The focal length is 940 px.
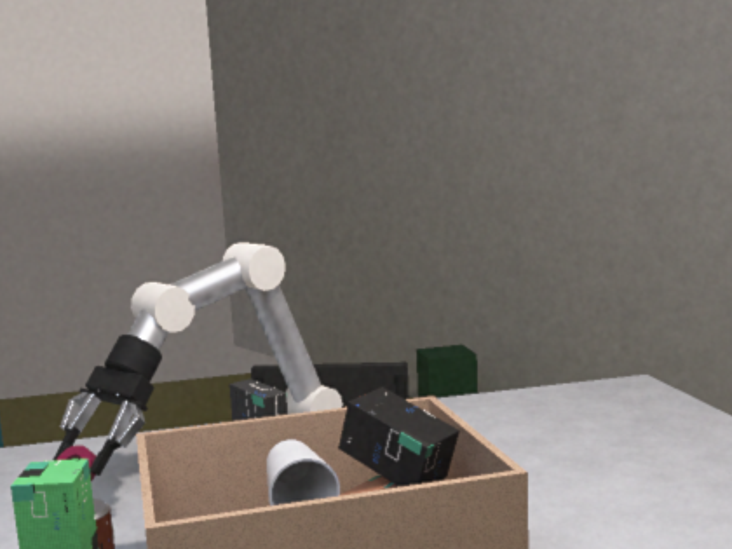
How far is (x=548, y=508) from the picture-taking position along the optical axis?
4.280 ft

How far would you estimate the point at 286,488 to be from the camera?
1.14 meters

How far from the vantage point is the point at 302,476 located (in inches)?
45.62

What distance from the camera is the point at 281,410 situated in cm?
126.3

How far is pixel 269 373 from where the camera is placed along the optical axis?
8.185 feet

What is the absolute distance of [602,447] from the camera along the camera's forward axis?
60.30 inches

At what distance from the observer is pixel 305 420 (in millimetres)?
1224

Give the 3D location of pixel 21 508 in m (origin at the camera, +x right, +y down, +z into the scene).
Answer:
(-0.352, 0.240, 0.936)

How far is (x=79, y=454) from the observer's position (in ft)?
4.13

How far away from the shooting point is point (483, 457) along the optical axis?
108.6 centimetres

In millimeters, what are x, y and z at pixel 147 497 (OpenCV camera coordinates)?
(-230, 236, 968)
